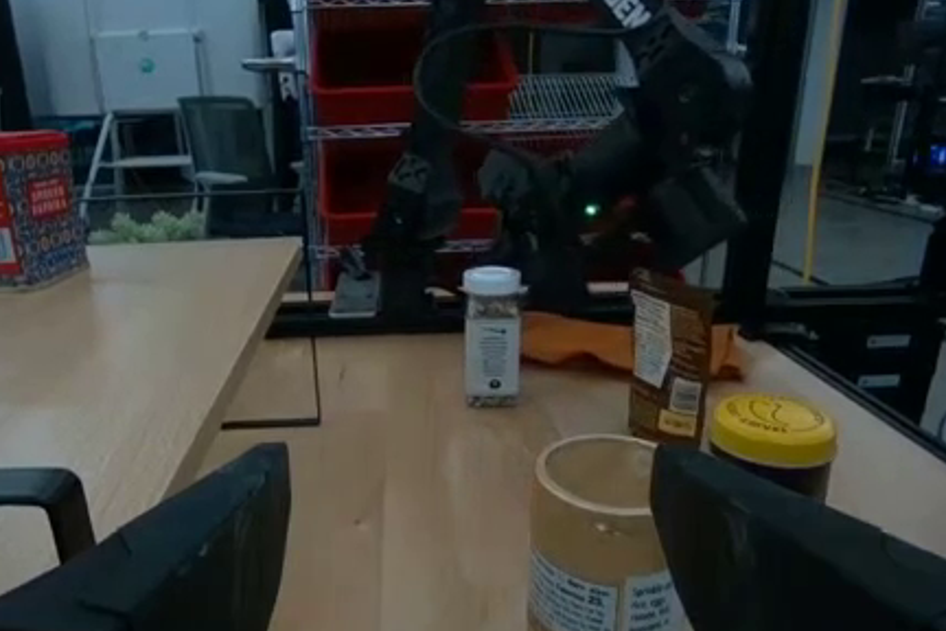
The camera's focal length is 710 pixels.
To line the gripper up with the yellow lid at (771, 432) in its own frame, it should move 13.9 centimeters to the right and 7.4 centimeters down.
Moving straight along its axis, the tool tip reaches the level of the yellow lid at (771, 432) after 16.7 centimeters.
